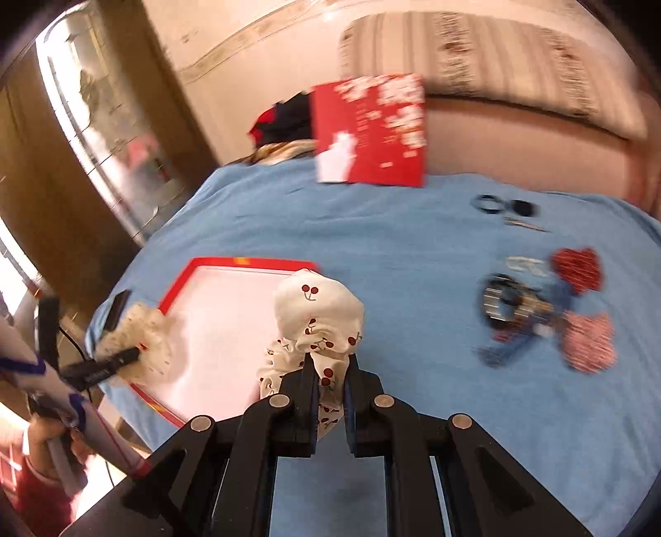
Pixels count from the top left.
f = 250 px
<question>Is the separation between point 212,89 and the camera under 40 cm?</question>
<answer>no</answer>
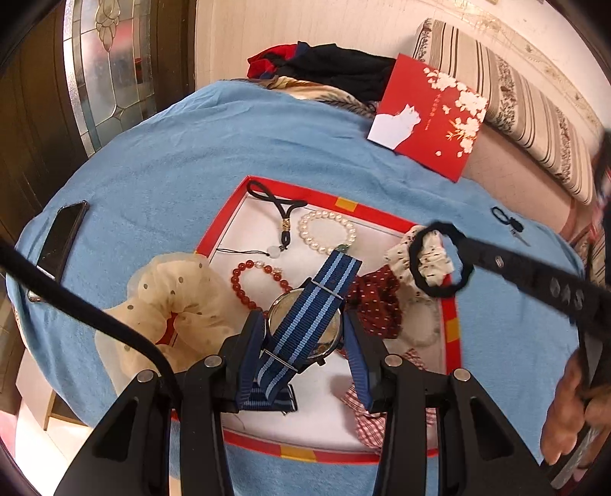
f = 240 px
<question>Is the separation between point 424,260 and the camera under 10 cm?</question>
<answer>no</answer>
